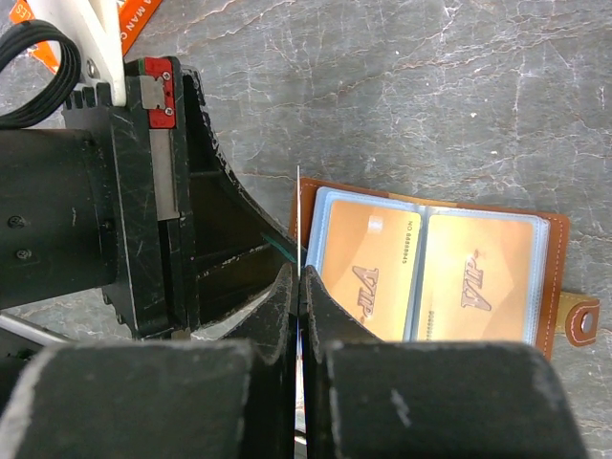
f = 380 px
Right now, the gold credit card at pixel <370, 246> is 7.5 centimetres from the gripper tips.
